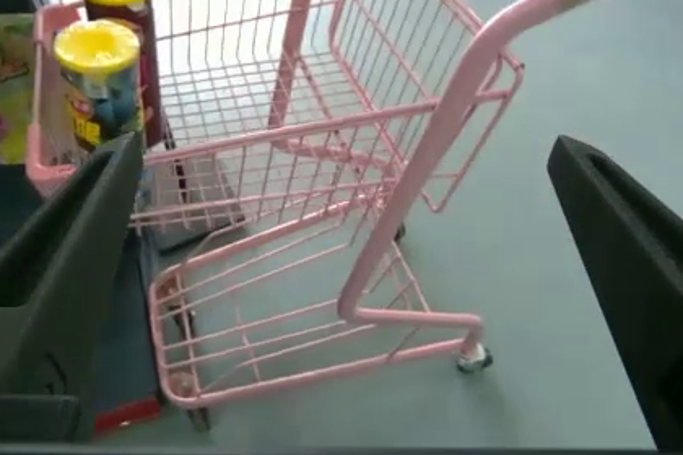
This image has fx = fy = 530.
Tell me how wide the yellow lid at (x=96, y=46) is. Report lengths in cm.
Answer: 6.5 centimeters.
